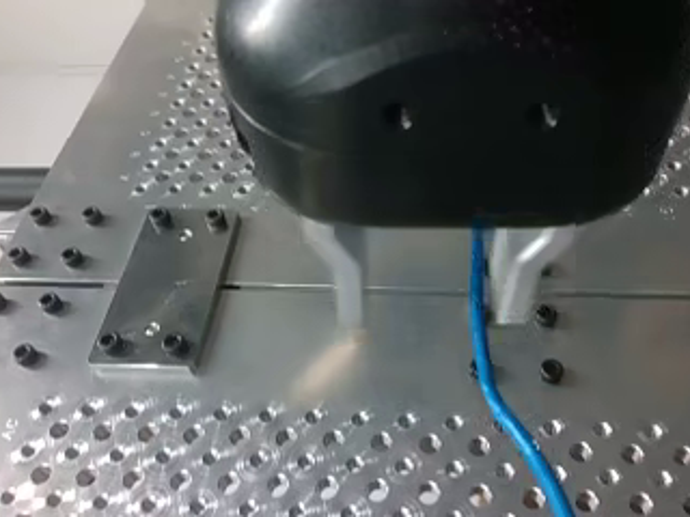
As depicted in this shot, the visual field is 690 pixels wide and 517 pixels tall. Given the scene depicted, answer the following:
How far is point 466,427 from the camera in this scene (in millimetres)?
269

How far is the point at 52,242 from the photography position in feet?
1.209

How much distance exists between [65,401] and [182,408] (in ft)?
0.177

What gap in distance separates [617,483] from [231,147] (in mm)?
282

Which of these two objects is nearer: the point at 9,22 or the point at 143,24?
the point at 143,24

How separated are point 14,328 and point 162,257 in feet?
0.255

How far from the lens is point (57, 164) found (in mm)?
410

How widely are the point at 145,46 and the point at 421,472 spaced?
376mm

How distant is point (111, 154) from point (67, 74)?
4.913 feet

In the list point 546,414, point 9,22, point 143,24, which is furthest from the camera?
point 9,22

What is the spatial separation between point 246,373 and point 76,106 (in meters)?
1.538

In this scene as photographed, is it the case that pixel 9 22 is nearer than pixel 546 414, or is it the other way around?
pixel 546 414

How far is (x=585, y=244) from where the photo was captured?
32.6 centimetres

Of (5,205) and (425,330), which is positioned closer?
(425,330)

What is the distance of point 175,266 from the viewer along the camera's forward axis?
341mm

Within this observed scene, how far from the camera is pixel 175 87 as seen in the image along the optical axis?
45.2 centimetres

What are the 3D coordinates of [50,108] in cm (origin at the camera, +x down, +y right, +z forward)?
(-36.2, -71.1, 165.5)

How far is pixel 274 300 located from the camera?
0.325 m

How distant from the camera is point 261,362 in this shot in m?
0.302

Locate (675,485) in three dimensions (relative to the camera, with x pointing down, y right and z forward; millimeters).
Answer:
(87, 127, 243)

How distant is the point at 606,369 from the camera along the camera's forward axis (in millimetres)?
279

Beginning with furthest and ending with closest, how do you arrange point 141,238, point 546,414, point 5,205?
1. point 5,205
2. point 141,238
3. point 546,414

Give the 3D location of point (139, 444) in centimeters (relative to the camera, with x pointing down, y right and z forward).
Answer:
(7.9, -8.7, 28.2)
